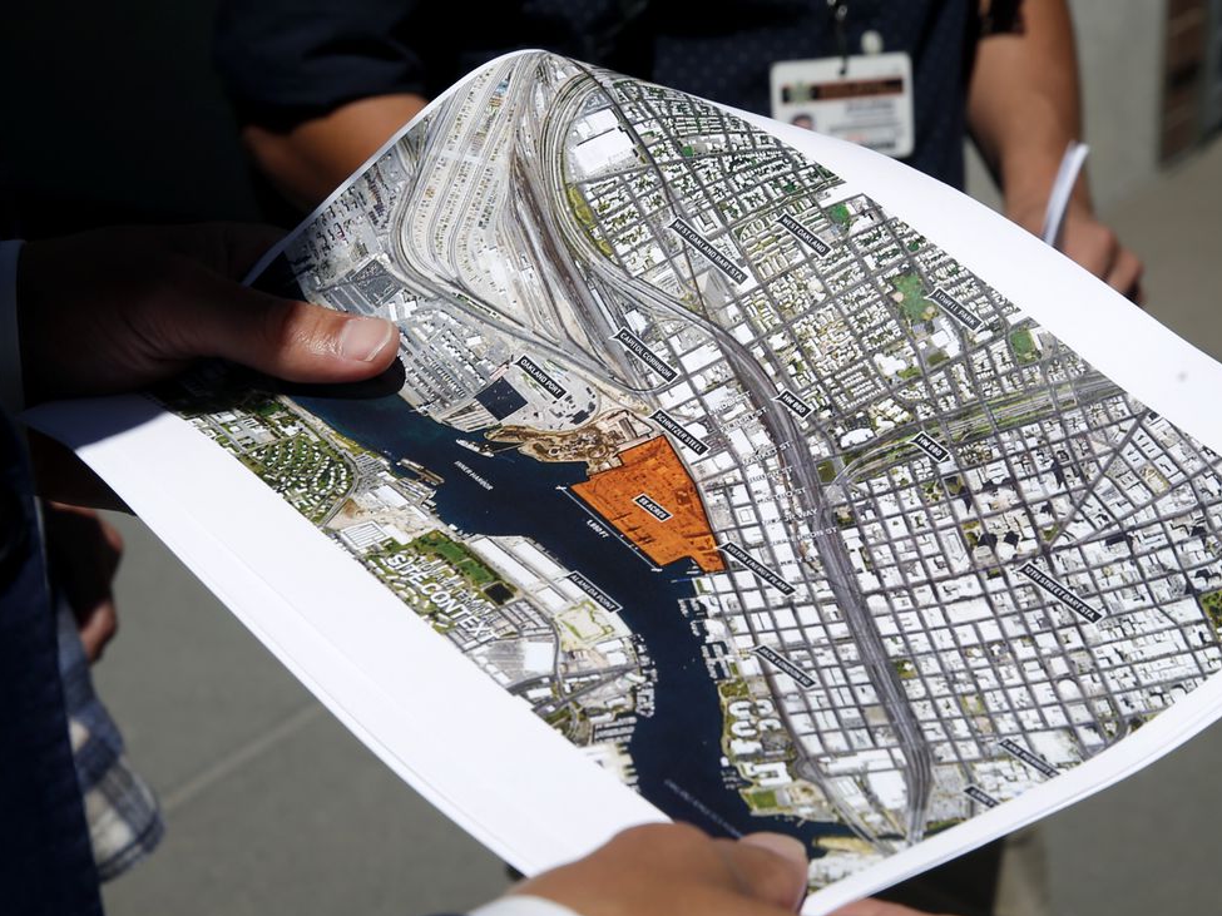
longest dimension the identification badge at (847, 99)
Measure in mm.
72 mm
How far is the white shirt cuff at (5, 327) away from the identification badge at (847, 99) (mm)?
462 mm
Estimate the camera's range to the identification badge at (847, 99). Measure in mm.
1123 mm
